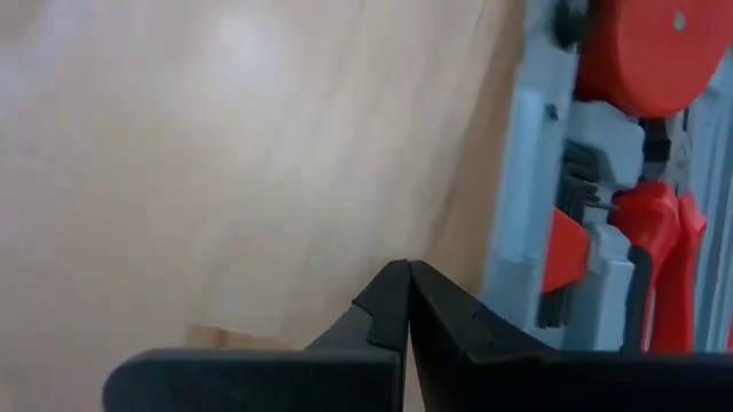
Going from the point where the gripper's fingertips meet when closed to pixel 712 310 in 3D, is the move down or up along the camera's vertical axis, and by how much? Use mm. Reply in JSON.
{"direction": "down", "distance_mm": 24}

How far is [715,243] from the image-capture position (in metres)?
0.15

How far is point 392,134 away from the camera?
104 mm

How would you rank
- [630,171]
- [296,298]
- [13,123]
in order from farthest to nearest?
[630,171]
[296,298]
[13,123]

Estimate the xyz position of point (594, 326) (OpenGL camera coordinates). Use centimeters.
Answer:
(7.1, -3.7, -11.5)

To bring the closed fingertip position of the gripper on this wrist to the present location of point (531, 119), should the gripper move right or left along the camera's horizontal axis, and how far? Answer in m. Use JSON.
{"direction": "right", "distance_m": 0.035}

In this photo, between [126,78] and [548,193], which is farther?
[548,193]

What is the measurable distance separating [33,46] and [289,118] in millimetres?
48

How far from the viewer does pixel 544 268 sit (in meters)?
0.11

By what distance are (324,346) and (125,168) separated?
0.05 metres

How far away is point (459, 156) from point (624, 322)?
0.255 ft

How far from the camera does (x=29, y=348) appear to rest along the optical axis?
0.229 ft

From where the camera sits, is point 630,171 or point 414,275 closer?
point 414,275

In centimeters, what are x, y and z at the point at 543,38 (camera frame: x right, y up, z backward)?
(5.1, 5.0, -10.7)

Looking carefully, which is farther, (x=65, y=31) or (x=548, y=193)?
(x=548, y=193)

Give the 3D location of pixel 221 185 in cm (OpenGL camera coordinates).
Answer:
(-3.3, 0.5, -8.3)

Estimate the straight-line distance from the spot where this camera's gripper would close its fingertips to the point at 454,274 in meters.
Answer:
0.02

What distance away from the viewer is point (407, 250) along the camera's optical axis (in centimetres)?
11.0

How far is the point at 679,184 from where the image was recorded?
0.14 meters

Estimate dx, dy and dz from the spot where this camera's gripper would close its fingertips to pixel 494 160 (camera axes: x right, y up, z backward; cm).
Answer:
(3.1, 3.5, -1.3)

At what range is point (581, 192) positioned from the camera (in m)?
0.12

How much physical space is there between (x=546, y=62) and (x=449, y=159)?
0.04 metres

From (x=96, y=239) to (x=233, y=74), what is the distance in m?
0.04

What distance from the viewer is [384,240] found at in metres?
0.10

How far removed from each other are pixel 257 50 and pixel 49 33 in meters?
0.04

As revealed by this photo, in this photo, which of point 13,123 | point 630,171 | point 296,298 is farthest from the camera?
point 630,171

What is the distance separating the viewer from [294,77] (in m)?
0.09
